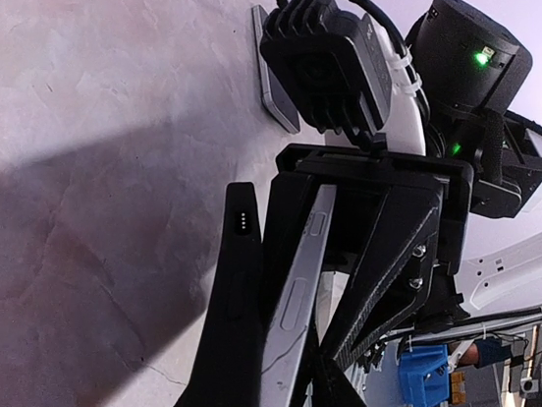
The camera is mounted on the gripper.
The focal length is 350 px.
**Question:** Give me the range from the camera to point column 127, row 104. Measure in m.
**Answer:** 0.155 m.

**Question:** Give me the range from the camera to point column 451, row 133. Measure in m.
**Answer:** 0.192 m.

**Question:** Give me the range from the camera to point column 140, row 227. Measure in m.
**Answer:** 0.149 m.

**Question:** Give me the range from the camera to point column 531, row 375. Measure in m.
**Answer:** 0.619 m.

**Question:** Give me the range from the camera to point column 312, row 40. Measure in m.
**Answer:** 0.097 m.

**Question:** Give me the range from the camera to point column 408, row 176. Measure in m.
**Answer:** 0.136 m.

